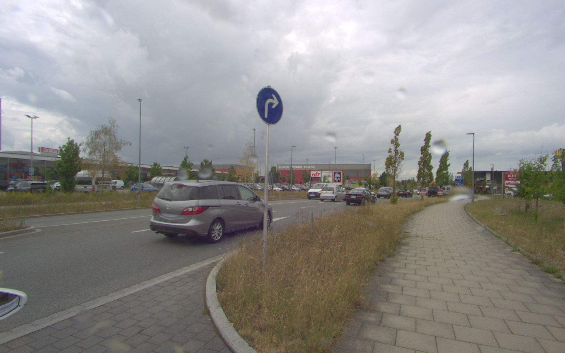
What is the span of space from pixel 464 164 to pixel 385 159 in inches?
1756

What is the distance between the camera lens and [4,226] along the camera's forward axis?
8006mm

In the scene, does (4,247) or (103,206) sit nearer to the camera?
(4,247)

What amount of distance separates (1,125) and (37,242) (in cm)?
840

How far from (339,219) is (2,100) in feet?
47.5

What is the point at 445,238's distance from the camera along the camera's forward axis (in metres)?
8.29

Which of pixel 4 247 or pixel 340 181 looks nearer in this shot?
pixel 4 247

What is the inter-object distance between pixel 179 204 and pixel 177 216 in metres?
0.29

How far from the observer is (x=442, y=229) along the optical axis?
1018cm

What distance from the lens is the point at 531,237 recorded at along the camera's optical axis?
8.52 m

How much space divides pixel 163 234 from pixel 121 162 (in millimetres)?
18951

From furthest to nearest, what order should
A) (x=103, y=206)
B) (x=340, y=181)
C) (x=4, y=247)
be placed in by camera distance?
(x=340, y=181) → (x=103, y=206) → (x=4, y=247)

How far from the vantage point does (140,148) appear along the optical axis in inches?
1273

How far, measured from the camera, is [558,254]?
20.4ft

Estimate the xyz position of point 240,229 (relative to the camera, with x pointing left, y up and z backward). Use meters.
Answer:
(1.27, -1.38, -8.63)

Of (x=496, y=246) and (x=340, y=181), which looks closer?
(x=496, y=246)

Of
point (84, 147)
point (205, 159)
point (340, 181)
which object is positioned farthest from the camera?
point (340, 181)

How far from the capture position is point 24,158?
59.5m

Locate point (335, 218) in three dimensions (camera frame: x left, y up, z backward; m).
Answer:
(-1.85, -1.25, -10.19)

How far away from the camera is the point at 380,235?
23.7ft

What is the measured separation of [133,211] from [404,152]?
1750cm

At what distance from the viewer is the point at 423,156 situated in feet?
99.1

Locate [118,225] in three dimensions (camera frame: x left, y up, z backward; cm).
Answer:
(554, -142, -975)
